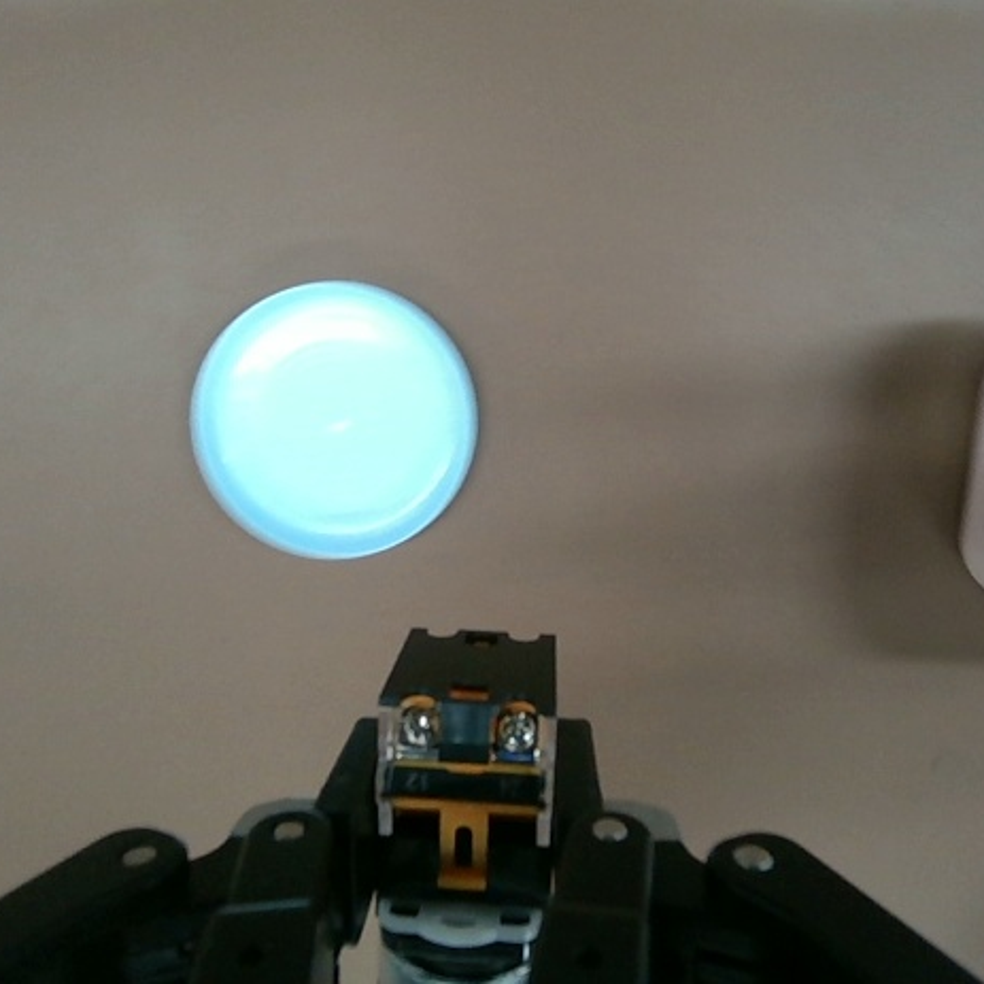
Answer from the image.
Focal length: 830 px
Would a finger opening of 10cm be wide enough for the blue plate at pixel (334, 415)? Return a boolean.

false

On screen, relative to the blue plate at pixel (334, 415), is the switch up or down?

down

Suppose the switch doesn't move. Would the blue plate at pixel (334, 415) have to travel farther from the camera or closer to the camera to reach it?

closer

